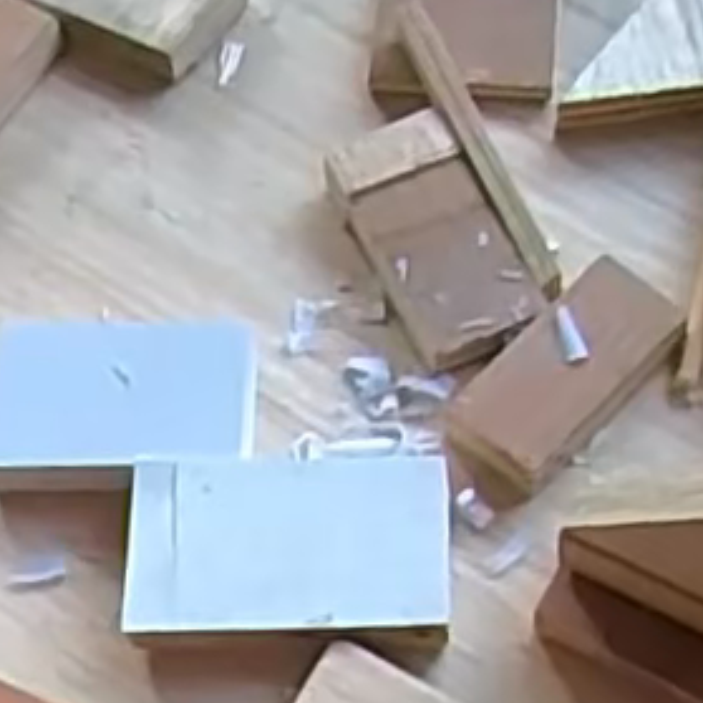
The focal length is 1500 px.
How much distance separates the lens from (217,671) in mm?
428

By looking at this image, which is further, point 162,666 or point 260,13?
point 260,13

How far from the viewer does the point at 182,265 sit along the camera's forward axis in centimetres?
50.6

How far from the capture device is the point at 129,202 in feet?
1.69

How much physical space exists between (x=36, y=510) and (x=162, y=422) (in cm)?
4.9

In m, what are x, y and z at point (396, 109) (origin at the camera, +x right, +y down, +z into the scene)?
(0.016, -0.083, 0.517)

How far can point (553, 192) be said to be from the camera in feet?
1.66

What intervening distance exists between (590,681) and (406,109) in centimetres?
20.8

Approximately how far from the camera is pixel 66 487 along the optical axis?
1.509 feet

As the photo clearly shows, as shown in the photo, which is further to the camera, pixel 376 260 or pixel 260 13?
pixel 260 13

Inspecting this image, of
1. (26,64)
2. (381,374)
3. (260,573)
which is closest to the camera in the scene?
(260,573)

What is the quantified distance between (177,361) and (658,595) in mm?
162

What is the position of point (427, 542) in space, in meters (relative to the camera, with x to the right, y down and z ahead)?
(0.021, 0.053, 0.416)

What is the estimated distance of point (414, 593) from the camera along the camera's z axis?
41.2cm

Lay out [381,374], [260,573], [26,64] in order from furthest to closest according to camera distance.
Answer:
[26,64]
[381,374]
[260,573]

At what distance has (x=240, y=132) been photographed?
0.53 meters

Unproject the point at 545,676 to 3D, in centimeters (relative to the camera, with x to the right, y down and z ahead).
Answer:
(5.5, 9.3, 42.3)

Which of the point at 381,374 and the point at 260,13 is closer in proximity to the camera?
the point at 381,374

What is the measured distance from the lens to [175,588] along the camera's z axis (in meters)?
0.42

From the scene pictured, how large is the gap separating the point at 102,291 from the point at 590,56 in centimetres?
18.7

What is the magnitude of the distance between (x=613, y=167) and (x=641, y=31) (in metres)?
0.05

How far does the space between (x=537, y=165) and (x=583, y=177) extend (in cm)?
1.6

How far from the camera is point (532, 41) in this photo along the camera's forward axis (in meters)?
0.52
